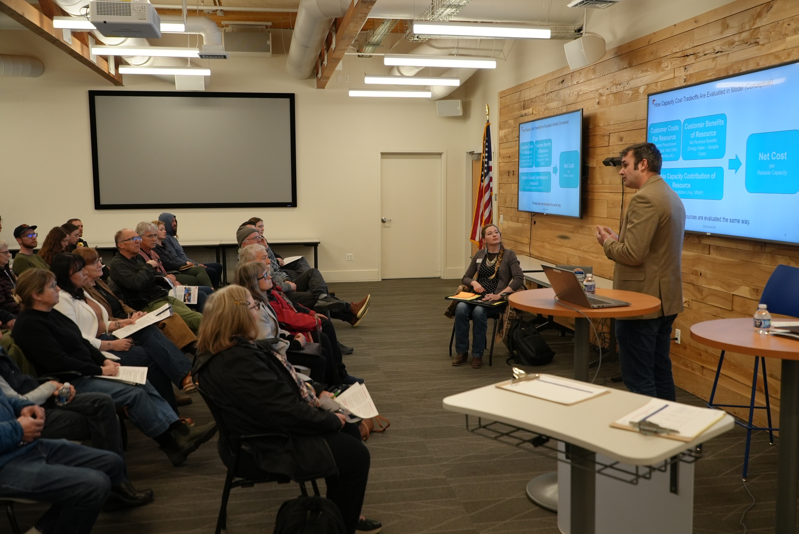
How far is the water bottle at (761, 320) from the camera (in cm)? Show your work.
Opposite edges: (763, 303), (761, 333)
Physical span ~ 12.1 cm
Span in the image = sqrt((763 - 761)**2 + (333 - 303)**2) = 30 px
Focal length ~ 730 px
Distance from the camera = focal length * physical span / span in the image = 730 * 12.1 / 30 = 294.4 cm
